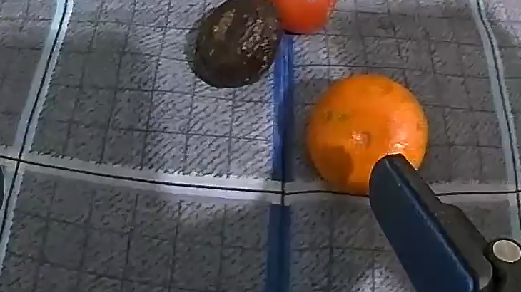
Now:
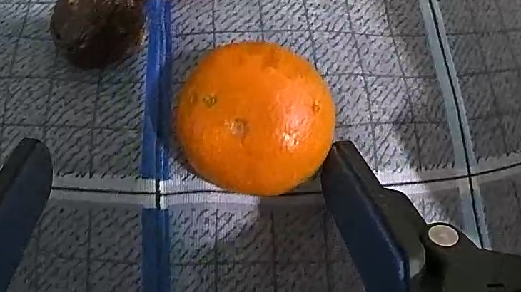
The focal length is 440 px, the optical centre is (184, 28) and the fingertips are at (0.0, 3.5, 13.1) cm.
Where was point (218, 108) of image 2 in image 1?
[349, 123]
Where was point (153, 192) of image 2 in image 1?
[279, 191]
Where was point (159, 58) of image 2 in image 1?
[283, 83]
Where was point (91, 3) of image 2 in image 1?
[242, 35]
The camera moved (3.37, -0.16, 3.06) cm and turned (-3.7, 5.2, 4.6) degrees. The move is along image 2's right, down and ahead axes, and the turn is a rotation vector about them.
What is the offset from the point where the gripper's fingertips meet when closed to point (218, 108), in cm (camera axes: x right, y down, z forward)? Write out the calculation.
In image 1: (349, 123)
Lens distortion: too large to triangulate
Depth by eye ~ 10.5 cm
Right of the camera = (x - centre x) * depth / focal length = (218 - 184) * 10.5 / 440 = 0.8 cm
Down from the camera = (y - centre y) * depth / focal length = (108 - 28) * 10.5 / 440 = 1.9 cm
From the fingertips = (right, down, depth) - fingertips = (0.8, 1.9, 10.5) - (0.0, 3.5, 13.1) = (0.8, -1.6, -2.6) cm
Between the fingers? no
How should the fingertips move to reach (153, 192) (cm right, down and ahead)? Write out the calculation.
In image 1: (279, 191)
Lens distortion: too large to triangulate
Depth by eye ~ 12.2 cm
Right of the camera ~ -0.9 cm
Down from the camera ~ 4.8 cm
From the fingertips = (right, down, depth) - fingertips = (-0.9, 4.8, 12.2) - (0.0, 3.5, 13.1) = (-0.9, 1.3, -0.9) cm
Between the fingers? maybe
